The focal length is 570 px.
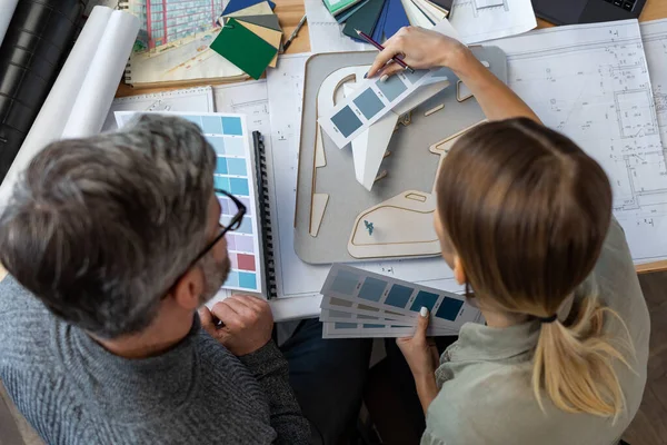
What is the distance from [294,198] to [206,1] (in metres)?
0.49

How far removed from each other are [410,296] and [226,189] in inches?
16.3

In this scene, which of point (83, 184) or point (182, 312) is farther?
point (182, 312)

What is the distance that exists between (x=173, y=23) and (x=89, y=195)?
2.54 ft

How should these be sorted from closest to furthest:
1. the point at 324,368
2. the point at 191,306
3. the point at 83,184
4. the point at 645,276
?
the point at 83,184 → the point at 191,306 → the point at 324,368 → the point at 645,276

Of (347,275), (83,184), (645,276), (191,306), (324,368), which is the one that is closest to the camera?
(83,184)

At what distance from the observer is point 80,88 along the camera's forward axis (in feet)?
3.78

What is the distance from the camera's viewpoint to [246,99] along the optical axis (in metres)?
1.22

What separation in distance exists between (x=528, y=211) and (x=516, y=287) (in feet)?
0.35

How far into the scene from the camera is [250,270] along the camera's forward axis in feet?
3.60

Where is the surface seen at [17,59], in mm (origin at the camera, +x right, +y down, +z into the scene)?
(-621, -320, 1112)

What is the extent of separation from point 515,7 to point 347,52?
15.3 inches

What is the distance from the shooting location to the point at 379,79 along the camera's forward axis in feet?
3.84

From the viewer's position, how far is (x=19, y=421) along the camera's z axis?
1.63m

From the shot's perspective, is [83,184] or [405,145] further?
[405,145]

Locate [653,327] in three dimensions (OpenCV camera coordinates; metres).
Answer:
(1.00, 0.33, 1.77)

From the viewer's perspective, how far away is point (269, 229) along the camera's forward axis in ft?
3.76

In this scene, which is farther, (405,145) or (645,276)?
(645,276)

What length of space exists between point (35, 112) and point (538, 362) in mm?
1046

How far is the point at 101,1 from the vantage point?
126 centimetres

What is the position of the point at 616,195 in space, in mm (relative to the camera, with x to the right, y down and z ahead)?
(587, -56, 1174)

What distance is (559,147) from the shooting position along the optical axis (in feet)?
2.26

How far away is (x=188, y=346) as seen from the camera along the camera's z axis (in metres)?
0.83
